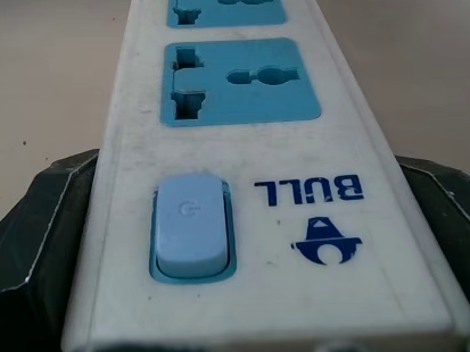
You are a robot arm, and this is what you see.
Planning a pinch grasp on the pale blue switch: how wide is it? I need it in centimetres. Roughly is fine.
1cm
From the camera, how far is the pale blue switch?
(A) 11cm
(B) 4cm
(C) 7cm
(C)
Nearer to camera: the blue printed logo, or the strip?
(A) the strip
(B) the blue printed logo
(B)
